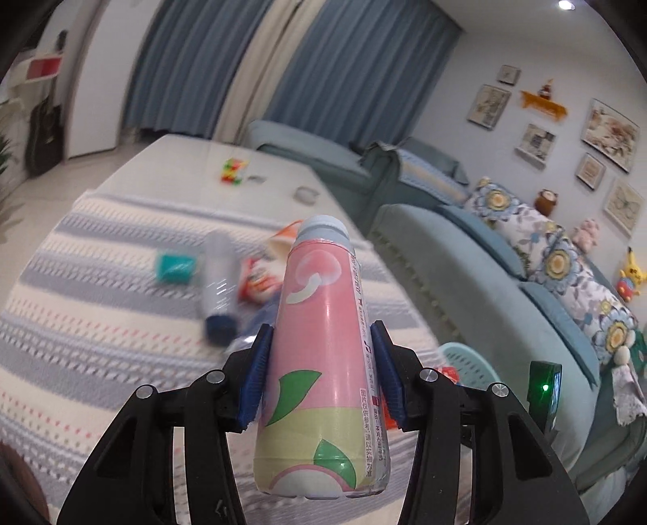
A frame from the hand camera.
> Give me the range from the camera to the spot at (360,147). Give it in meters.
about 1.88 m
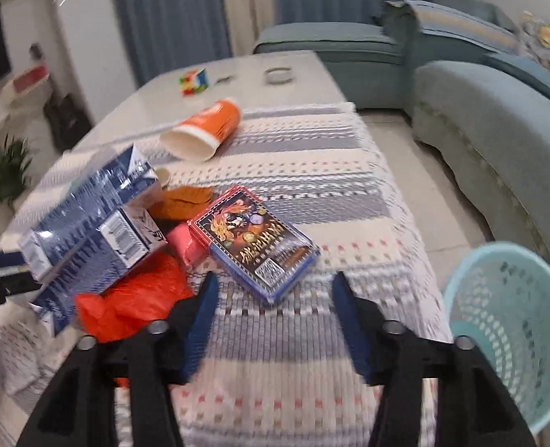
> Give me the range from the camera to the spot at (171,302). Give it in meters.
about 0.15 m
